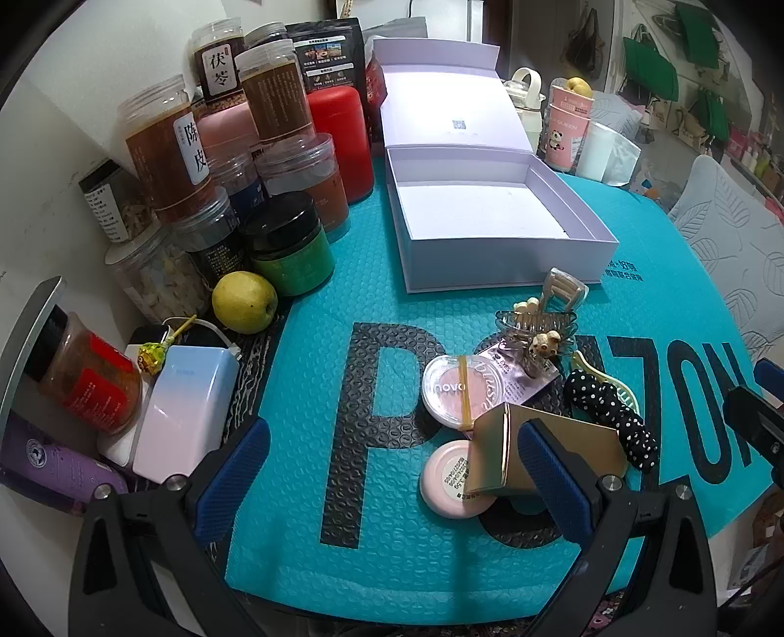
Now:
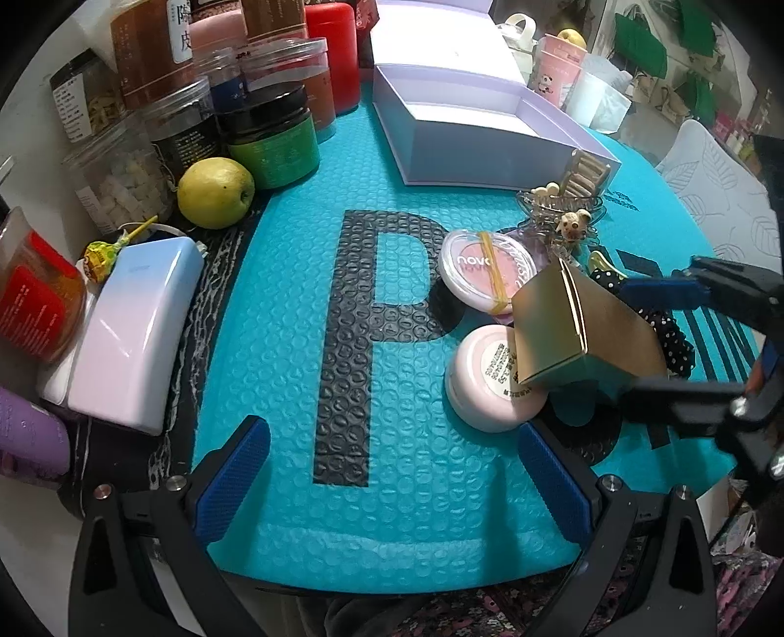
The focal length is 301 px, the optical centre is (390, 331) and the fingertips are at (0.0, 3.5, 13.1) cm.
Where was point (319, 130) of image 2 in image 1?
[334, 231]
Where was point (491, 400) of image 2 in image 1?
[446, 500]
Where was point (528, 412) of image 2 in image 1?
[477, 510]
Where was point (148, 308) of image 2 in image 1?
[198, 407]
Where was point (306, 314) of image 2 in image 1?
[320, 423]
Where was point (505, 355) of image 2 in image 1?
[464, 466]
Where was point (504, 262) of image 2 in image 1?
[477, 384]
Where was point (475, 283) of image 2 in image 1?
[447, 408]
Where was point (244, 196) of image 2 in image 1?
[269, 309]
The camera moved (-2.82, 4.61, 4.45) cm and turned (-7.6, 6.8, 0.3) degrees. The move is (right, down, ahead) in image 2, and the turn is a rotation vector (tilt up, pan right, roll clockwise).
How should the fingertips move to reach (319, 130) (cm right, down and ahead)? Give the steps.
In image 1: (334, 231)
Lens distortion: too large to triangulate
Estimated depth ≈ 24.1 cm
Right of the camera ≈ -7.0 cm
Down from the camera ≈ -19.7 cm
From the fingertips = (right, down, depth) - fingertips = (-7.0, -19.7, 24.1) - (0.0, 3.5, 13.1) = (-7.0, -23.2, 11.0) cm
Between the fingers? no
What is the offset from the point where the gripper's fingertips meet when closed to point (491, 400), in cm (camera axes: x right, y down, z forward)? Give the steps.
In image 1: (446, 500)
Lens distortion: large, but it has little effect on this depth
With the camera's turn undone = (446, 500) rotated by (7.6, -6.8, -0.3) degrees = (408, 449)
Disparity in x = 408 - 491 = -83 px
Pixels from centre = 408 - 390 = 18 px
Depth = (focal length × move right - pixels from centre × move ahead) / disparity = (301 × (-2.82) - 18 × 4.45) / (-83) = (-848.82 - 80.1) / (-83) = -928.92 / (-83) = 11.2 cm
Right of the camera ≈ 4.0 cm
Down from the camera ≈ 2.7 cm
From the fingertips = (right, down, depth) - fingertips = (4.0, 2.7, 11.2) - (0.0, 3.5, 13.1) = (4.0, -0.8, -1.9) cm
Between the fingers? maybe
